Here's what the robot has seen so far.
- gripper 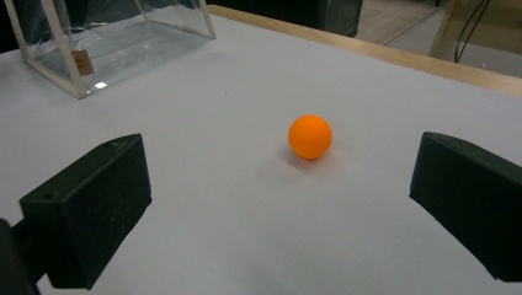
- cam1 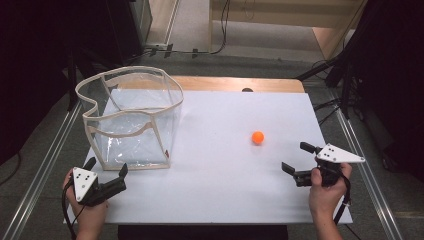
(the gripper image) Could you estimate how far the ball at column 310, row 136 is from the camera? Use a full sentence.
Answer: Measured from the camera, the ball at column 310, row 136 is 23.1 cm away.
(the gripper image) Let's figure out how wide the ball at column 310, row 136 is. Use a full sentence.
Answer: The width across the ball at column 310, row 136 works out to 3.8 cm.
